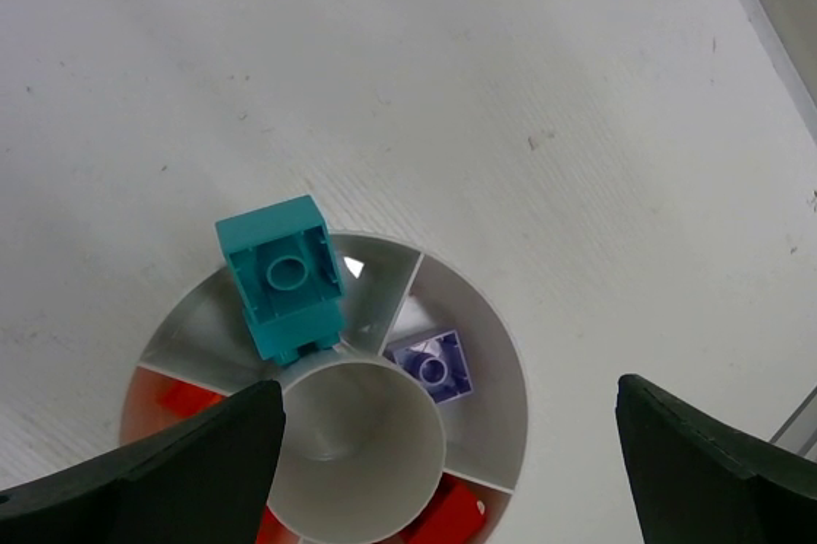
**Question:** A pointer held at the small purple brick near (432, 358) should indicate the teal lego near (277, 248). Which way in the image does it aim horizontally, left or right?
**Answer:** Left

**Question:** Which of the teal lego near (277, 248) or the small purple brick near (432, 358) sits with a smaller gap to the image's lower border?
**Answer:** The small purple brick

**Question:** If y counts upward from the bottom of the image, does max(y of the small purple brick near (432, 358), y of the teal lego near (277, 248)) equal the y of the small purple brick near (432, 358)?
**Answer:** No

**Question:** If this photo were flipped left to right, would the teal lego near (277, 248) appear to the right or left of the small purple brick near (432, 358)?
**Answer:** Right

